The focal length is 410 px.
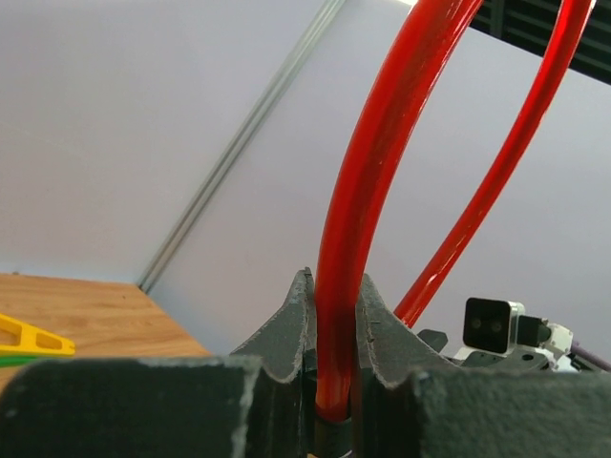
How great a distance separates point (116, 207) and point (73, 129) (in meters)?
0.196

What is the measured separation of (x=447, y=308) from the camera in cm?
79.1

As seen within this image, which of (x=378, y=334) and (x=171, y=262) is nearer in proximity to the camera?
(x=378, y=334)

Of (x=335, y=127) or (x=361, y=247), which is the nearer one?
(x=361, y=247)

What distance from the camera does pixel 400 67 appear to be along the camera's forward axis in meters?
0.086

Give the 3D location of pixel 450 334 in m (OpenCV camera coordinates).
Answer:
(0.281, 0.205, 0.777)

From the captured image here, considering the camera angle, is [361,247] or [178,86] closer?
[361,247]

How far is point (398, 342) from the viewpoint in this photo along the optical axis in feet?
0.281

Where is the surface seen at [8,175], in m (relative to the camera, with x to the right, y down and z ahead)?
(-0.462, -0.084, 0.683)

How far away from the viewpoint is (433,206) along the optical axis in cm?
83.9

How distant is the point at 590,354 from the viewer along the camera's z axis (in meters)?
0.432

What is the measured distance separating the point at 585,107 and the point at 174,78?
0.808 meters

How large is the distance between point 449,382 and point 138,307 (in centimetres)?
96.4

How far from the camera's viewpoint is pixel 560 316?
713 millimetres

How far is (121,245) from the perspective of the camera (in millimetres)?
940

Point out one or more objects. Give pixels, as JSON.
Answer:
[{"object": "red cable", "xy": [351, 239]}]

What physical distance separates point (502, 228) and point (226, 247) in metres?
0.619

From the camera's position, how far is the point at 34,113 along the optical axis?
0.667 m
